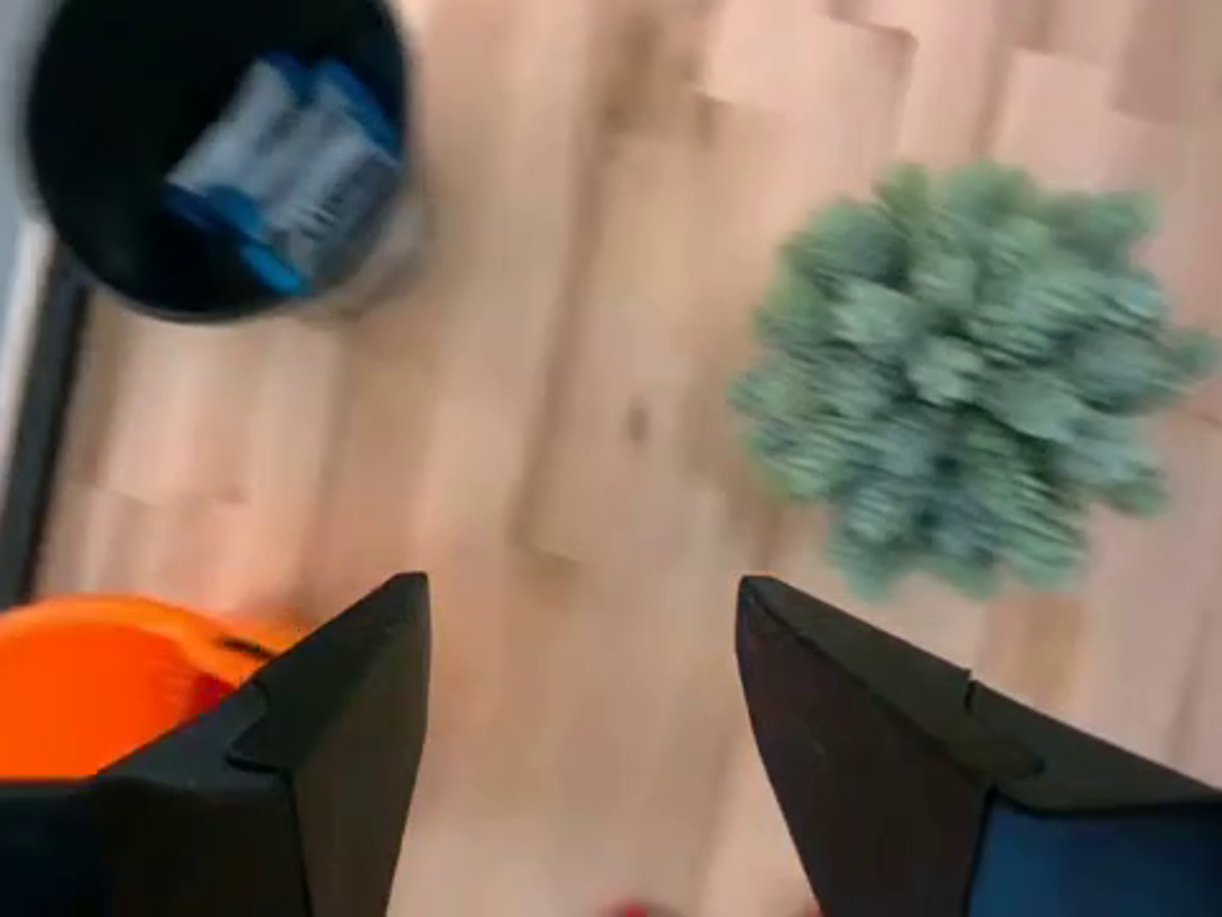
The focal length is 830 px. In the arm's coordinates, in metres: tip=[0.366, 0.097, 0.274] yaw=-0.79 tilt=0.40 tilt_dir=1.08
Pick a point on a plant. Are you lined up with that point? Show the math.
Plant: at (976, 357)
Where the gripper would land: (608, 528)
Gap right in the picture ≈ 0.109 m
Gap up in the picture ≈ 0.056 m
Picture right, in the arm's axes = (cos(yaw), sin(yaw)) = (cos(-0.79), sin(-0.79)) = (0.704, -0.710)
Picture up, in the arm's axes = (-sin(yaw), cos(yaw)) = (0.710, 0.704)
Move = gap right · picture right + gap up · picture up = 0.109 · (0.704, -0.710) + 0.056 · (0.710, 0.704) = (0.116, -0.038) m
Target = tip + move = (0.366, 0.097) + (0.116, -0.038) = (0.482, 0.059) m
Length of the move = √(0.116² + (-0.038)²) = 0.122 m
Lined up (within 0.02 m)? 0.122 ≥ 0.02, so no
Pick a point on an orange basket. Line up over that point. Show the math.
Orange basket: at (87, 671)
Where the gripper would land: (608, 528)
Gap right in the picture ≈ -0.208 m
Gap up in the picture ≈ -0.055 m
Picture right, in the arm's axes = (cos(yaw), sin(yaw)) = (cos(-0.79), sin(-0.79)) = (0.704, -0.710)
Picture up, in the arm's axes = (-sin(yaw), cos(yaw)) = (0.710, 0.704)
Move = gap right · picture right + gap up · picture up = -0.208 · (0.704, -0.710) + (-0.055) · (0.710, 0.704) = (-0.185, 0.109) m
Target = tip + move = (0.366, 0.097) + (-0.185, 0.109) = (0.181, 0.206) m
Length of the move = √((-0.185)² + 0.109²) = 0.215 m
Lined up already (within 0.02 m)? 0.215 ≥ 0.02, so no
